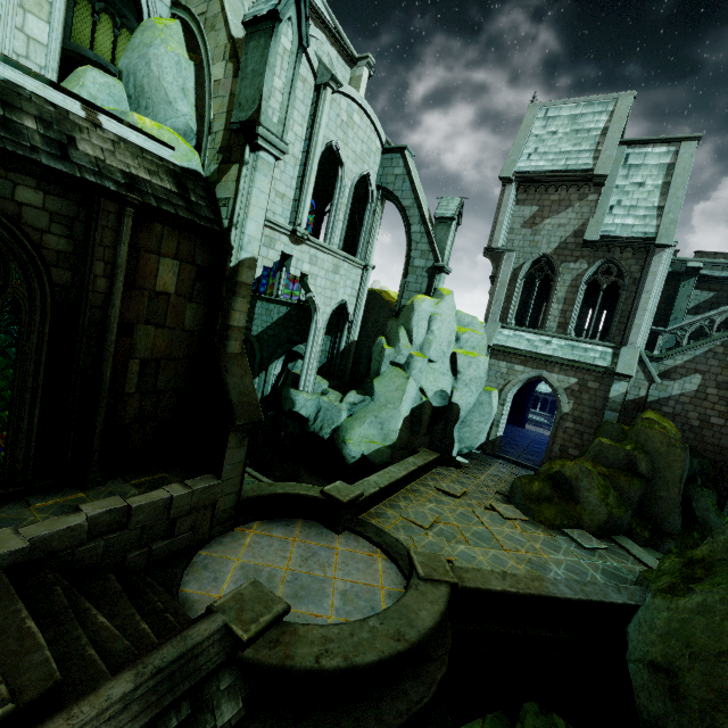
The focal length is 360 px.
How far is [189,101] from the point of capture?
31.2 ft

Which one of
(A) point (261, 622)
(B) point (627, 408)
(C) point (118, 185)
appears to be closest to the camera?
(A) point (261, 622)

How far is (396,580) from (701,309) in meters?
21.9

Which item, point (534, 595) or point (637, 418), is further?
point (637, 418)

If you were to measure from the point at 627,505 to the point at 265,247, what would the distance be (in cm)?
1771

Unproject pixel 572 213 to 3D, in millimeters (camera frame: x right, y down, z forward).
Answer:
(11433, -8255, 19938)

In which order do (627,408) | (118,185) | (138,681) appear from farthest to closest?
1. (627,408)
2. (118,185)
3. (138,681)

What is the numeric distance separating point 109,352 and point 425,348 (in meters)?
13.0

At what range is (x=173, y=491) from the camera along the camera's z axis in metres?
7.71

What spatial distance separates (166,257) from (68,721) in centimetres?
740

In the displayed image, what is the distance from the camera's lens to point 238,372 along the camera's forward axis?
8953 mm

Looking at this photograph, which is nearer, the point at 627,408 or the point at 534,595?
the point at 534,595

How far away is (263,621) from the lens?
5.60m

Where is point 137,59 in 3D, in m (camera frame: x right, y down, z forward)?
(-5.75, -7.71, 9.23)

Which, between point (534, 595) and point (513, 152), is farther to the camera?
point (513, 152)

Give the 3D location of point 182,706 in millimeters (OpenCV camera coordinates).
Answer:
(-2323, 4391, 4660)

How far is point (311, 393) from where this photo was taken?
19203 mm

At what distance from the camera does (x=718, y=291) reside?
19.2 metres

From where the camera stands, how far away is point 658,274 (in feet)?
58.2

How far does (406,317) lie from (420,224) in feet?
17.1

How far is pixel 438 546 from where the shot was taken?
10.5 meters

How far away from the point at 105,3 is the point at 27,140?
21270 mm

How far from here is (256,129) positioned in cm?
805
